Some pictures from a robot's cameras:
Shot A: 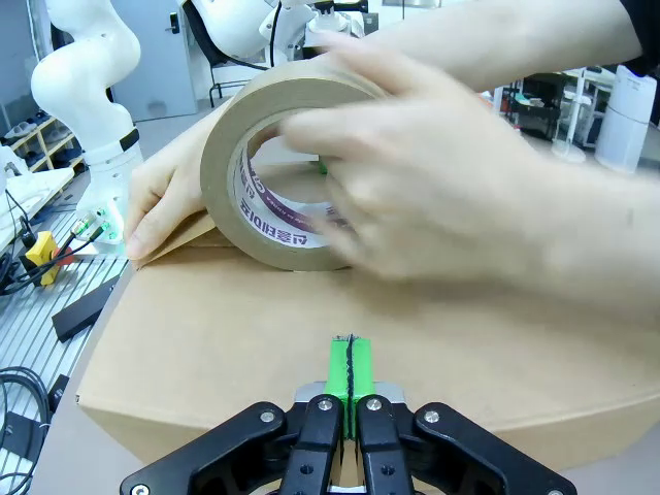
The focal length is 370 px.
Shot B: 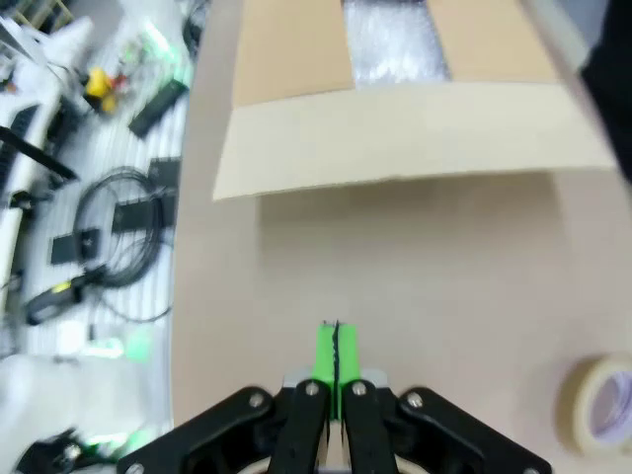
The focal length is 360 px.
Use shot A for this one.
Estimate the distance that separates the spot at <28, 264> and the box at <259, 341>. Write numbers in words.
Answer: sixty-five centimetres
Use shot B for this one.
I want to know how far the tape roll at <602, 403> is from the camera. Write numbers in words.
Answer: twenty-eight centimetres
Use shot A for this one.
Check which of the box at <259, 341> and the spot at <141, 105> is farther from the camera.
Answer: the spot at <141, 105>
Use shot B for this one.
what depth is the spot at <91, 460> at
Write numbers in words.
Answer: forty-three centimetres
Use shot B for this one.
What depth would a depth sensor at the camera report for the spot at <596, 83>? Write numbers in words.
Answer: thirty-nine centimetres
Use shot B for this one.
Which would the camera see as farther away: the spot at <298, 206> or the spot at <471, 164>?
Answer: the spot at <298, 206>
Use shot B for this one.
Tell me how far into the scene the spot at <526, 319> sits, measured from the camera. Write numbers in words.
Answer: thirty-three centimetres
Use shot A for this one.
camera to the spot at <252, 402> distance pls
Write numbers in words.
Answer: fifteen centimetres
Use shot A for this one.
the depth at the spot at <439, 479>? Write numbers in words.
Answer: nine centimetres
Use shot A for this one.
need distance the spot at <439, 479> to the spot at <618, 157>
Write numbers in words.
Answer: three hundred twenty-three centimetres
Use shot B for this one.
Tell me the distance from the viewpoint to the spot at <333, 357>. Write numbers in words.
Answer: twelve centimetres
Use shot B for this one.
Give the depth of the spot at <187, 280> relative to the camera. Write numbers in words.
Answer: forty-one centimetres
